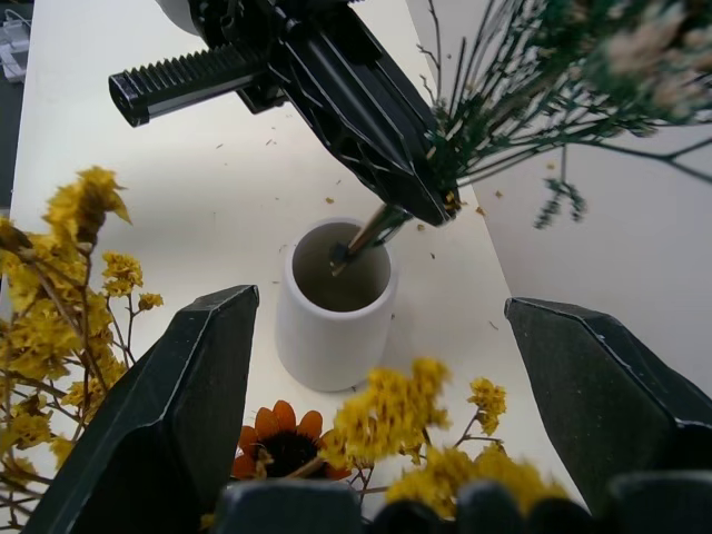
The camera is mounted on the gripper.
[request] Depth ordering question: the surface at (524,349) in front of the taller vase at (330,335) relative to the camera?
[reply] yep
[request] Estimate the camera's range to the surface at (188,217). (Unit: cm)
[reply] 38.3 centimetres
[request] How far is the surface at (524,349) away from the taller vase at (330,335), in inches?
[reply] 6.1 inches
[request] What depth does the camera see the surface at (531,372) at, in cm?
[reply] 9.7 centimetres
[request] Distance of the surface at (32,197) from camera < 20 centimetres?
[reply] nope
